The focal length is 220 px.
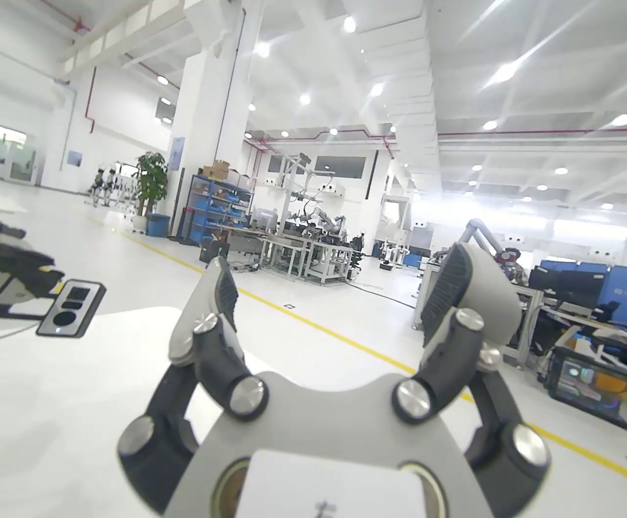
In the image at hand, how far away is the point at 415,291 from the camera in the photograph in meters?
5.33

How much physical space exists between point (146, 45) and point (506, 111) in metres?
8.58

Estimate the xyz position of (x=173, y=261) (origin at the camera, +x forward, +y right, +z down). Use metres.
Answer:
(3.376, -2.464, 0.293)

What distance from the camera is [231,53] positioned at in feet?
15.19

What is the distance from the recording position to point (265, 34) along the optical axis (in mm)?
4805

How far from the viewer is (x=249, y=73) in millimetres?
4878

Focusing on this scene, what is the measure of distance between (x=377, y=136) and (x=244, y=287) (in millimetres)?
6011

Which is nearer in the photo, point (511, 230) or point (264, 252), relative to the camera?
point (264, 252)

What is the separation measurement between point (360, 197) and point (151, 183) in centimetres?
552.8

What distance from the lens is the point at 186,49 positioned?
16.892 feet

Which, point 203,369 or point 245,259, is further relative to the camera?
point 245,259

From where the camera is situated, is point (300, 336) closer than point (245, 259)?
Yes

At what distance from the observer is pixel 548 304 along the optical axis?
2.38 meters

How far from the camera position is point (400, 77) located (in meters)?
4.48

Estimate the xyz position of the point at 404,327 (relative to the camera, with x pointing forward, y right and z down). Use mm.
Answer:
(2976, 995, 1165)

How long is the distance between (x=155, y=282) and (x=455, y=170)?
7708 mm

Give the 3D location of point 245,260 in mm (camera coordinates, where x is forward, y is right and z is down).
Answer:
(4332, -1734, 356)

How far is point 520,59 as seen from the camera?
12.642 feet

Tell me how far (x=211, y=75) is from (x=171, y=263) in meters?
3.85

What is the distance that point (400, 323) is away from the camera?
3086mm

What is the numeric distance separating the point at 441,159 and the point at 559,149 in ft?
8.43

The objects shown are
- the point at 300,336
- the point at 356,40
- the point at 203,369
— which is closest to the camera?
the point at 203,369

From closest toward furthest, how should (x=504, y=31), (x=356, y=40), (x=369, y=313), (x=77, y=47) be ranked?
(x=369, y=313) → (x=504, y=31) → (x=356, y=40) → (x=77, y=47)
